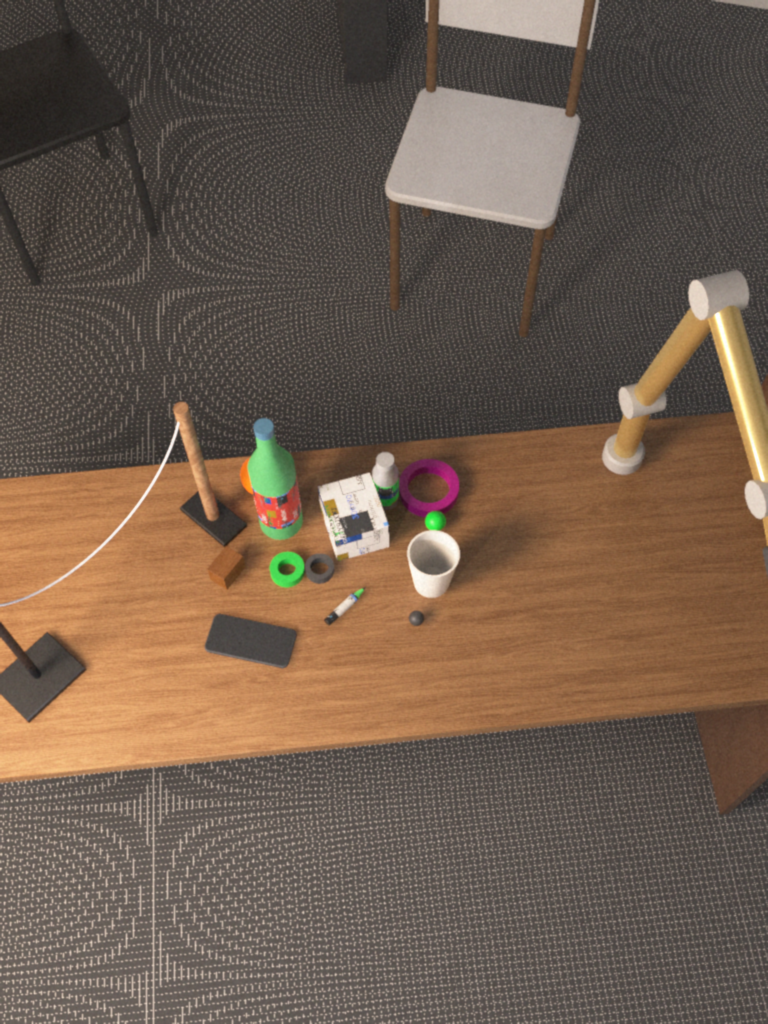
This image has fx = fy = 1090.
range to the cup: 1.87 m
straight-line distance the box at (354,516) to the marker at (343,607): 0.15 m
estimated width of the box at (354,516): 0.10 m
